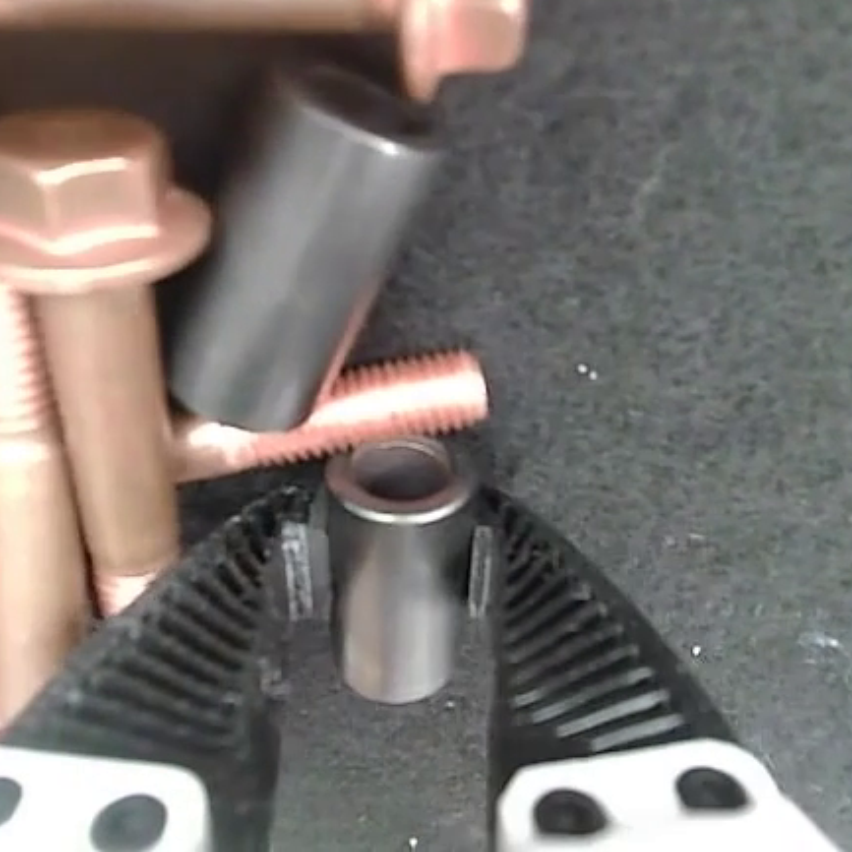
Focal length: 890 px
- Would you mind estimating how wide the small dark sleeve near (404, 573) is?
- About 2 centimetres
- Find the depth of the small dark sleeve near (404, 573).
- About 12 centimetres
